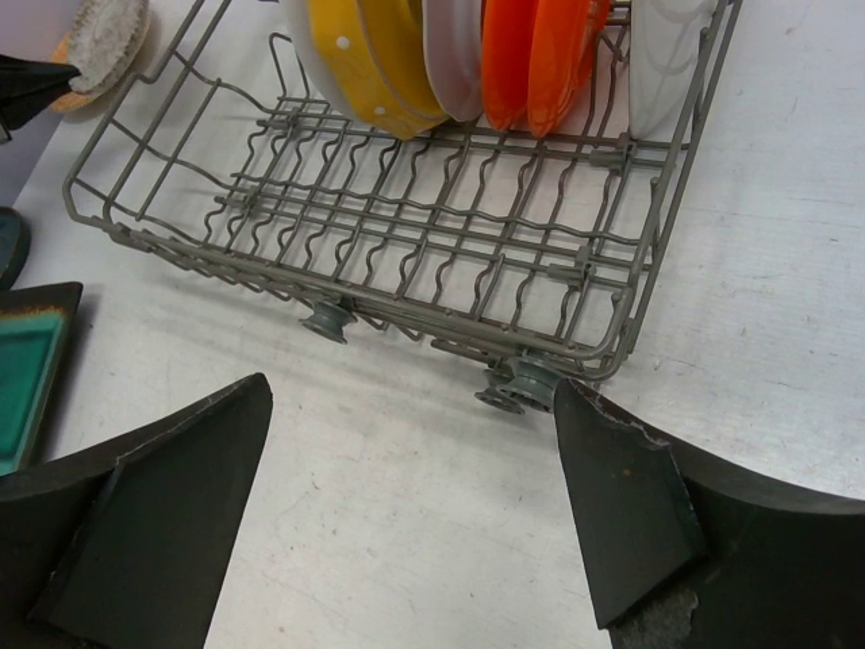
| lateral move to align with the yellow plate near column 341, row 33 | left: 1.7 inches |
| the yellow plate near column 341, row 33 range from camera | 11.1 inches |
